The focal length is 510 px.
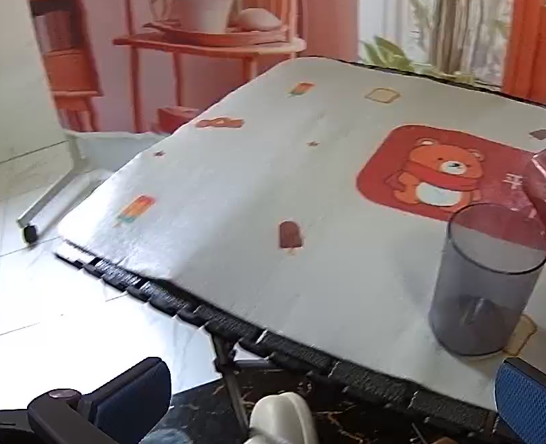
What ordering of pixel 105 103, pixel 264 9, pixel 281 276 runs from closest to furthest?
pixel 281 276
pixel 264 9
pixel 105 103

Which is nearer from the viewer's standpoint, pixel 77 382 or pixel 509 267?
pixel 509 267

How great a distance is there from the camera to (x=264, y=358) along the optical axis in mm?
383

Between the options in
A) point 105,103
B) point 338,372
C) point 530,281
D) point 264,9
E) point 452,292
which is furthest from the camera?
point 105,103

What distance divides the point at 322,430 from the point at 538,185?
1.822ft

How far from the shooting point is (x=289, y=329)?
36.8 centimetres

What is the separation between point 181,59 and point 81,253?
0.719m

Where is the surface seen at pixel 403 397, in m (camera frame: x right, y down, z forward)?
(0.085, 0.117, 0.316)

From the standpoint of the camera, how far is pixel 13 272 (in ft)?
3.908

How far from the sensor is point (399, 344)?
0.347 metres

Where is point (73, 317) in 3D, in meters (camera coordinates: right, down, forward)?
(-0.454, 0.209, 1.068)

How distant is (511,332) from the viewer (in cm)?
32.2

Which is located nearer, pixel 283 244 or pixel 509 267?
pixel 509 267

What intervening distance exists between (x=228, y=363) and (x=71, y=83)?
2.988 feet

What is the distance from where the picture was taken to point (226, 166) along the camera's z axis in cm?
54.4

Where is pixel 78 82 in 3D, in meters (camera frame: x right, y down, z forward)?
(-0.504, -0.357, 1.196)

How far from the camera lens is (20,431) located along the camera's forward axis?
86 millimetres

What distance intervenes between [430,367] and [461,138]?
1.081 ft

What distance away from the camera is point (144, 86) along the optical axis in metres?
1.148

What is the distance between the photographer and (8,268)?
1.204m

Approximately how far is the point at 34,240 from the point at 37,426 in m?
1.345

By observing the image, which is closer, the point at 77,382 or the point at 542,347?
the point at 542,347

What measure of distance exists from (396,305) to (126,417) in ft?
0.967
